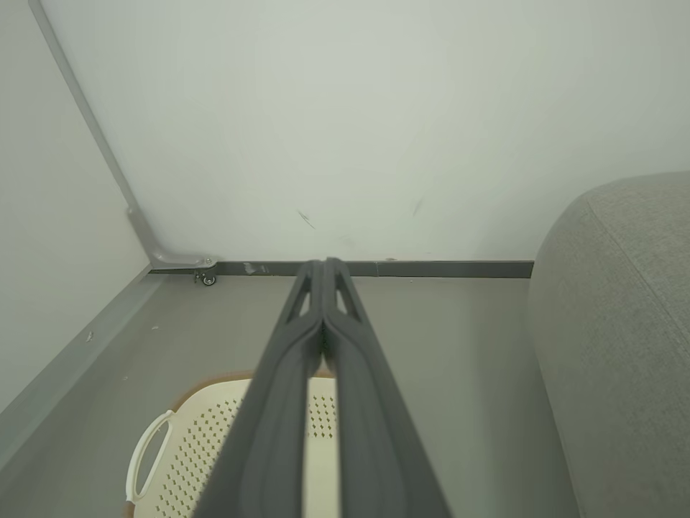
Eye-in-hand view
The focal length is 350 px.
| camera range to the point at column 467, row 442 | 23 inches |
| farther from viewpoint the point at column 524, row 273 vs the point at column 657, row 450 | The point at column 524, row 273 |
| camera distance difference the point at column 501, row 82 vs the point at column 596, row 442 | 13 inches |
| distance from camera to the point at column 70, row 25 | 30 inches |
